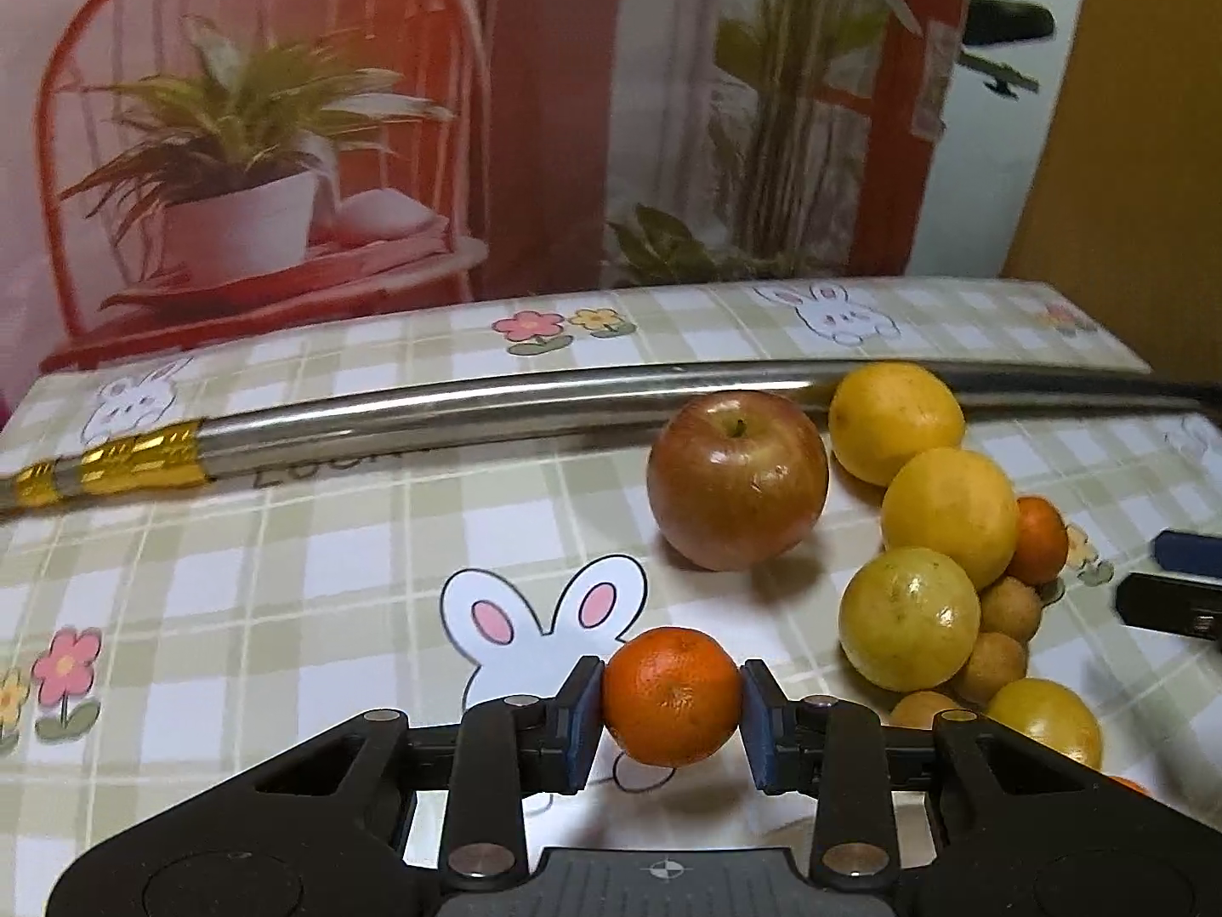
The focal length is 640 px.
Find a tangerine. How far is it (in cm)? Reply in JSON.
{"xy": [668, 689], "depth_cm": 13.7}
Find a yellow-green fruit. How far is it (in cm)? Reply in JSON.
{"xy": [909, 608], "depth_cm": 18.3}
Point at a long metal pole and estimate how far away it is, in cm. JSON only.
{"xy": [574, 401], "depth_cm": 26.6}
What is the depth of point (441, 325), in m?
0.351
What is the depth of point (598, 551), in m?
0.237
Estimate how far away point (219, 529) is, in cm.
22.1
